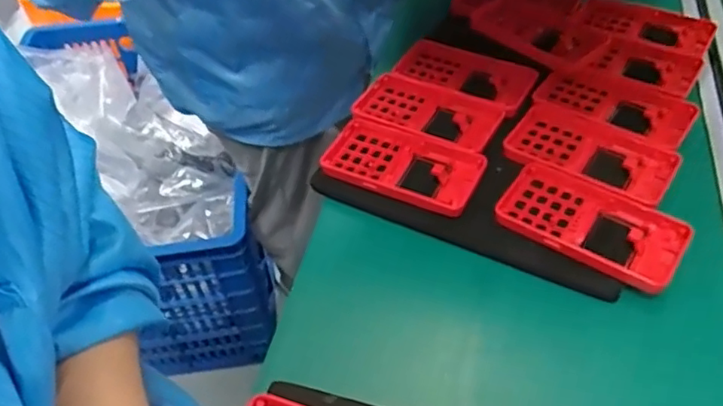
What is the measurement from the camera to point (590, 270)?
0.409m

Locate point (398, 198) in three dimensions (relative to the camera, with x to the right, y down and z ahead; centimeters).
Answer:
(2.8, -0.3, 45.3)

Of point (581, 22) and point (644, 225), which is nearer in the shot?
point (644, 225)

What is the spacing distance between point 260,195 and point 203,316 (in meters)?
0.287

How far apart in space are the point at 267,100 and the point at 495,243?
1.169ft

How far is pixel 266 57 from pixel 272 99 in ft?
0.218

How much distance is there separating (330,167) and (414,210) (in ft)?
0.254

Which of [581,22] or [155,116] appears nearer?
[581,22]

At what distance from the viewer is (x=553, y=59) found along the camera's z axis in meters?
0.542

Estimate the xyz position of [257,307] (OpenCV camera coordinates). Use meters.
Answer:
(-0.185, 0.187, 1.057)

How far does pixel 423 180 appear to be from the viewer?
18.35 inches

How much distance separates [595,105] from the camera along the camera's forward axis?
0.523 metres

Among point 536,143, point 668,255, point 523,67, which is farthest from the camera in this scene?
point 523,67

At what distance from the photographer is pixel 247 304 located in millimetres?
1043

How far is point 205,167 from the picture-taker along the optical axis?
1.279 m

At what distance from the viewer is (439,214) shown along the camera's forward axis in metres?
0.446

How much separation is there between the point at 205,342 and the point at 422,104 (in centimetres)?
77.6

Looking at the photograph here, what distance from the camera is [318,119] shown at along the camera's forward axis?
28.73 inches

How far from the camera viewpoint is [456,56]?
1.844ft

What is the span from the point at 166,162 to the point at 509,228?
3.128 ft

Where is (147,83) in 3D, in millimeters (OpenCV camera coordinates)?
(-496, -279, 1381)

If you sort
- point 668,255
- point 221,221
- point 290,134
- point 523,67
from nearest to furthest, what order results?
point 668,255, point 523,67, point 290,134, point 221,221

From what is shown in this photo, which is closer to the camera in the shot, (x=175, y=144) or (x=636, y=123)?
(x=636, y=123)
